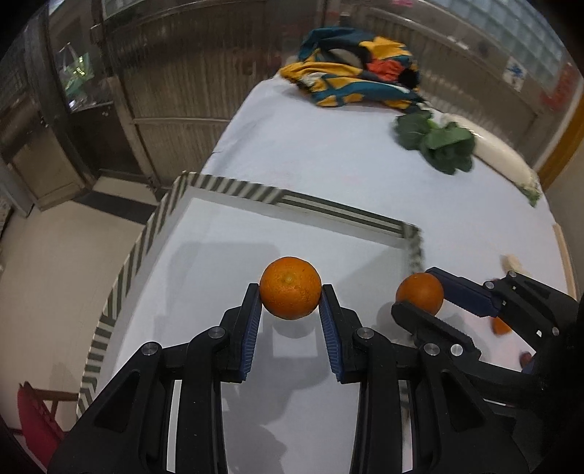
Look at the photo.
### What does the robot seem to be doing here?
It seems to be moving a small round orange object over a tray.

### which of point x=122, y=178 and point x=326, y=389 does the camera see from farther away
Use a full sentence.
Looking at point x=122, y=178 and point x=326, y=389, the one further back is point x=122, y=178.

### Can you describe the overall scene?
Black robot fingers reach over a white table, with a round orange object between them. A pale tray with a striped rim lies below, while a colourful cloth and a leafy vegetable sit further back. Metal mesh panels stand around the edges of the table, and a second black robot hand is on the right.

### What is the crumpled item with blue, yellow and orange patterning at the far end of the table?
A patterned cloth

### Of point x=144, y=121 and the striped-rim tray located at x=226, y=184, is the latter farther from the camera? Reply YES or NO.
NO

